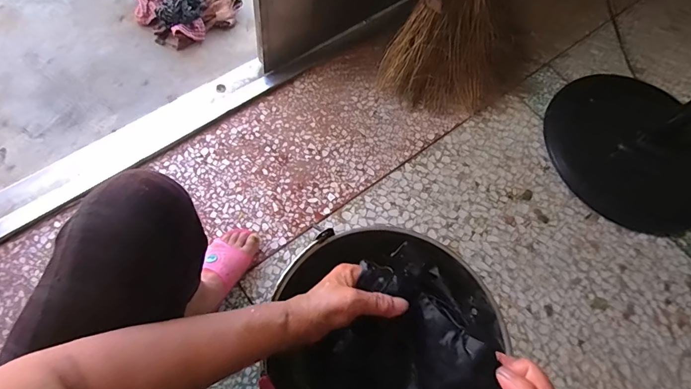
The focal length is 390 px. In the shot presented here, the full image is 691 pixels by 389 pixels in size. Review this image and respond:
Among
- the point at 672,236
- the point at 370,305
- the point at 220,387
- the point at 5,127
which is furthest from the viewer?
the point at 672,236

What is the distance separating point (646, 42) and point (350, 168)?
3.184 feet

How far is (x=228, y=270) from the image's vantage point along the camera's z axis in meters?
0.736

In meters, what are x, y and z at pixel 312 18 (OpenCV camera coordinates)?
(-0.085, -0.437, 0.971)

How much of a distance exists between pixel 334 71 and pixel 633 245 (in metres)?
0.812

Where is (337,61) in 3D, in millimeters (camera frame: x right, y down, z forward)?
(-25, -352, 1037)

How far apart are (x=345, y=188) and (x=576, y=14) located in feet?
2.948

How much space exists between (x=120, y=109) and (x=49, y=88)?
171 mm

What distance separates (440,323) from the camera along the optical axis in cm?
40.2

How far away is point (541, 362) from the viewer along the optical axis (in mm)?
827

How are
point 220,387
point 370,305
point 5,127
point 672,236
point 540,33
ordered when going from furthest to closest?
1. point 540,33
2. point 672,236
3. point 5,127
4. point 220,387
5. point 370,305

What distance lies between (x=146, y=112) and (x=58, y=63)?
10.50 inches

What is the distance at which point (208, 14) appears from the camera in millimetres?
1039

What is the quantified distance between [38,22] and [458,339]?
1251 millimetres

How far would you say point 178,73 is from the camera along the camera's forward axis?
0.993m

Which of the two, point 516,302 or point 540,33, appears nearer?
point 516,302

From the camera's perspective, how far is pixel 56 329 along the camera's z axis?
13.08 inches

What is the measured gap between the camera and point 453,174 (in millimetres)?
954

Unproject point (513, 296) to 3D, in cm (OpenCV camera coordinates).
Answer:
(35.5, 21.7, 87.0)

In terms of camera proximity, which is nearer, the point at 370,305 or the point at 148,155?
the point at 370,305

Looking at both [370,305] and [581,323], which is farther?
[581,323]

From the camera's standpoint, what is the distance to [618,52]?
46.31 inches

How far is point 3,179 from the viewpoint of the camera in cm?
83.5
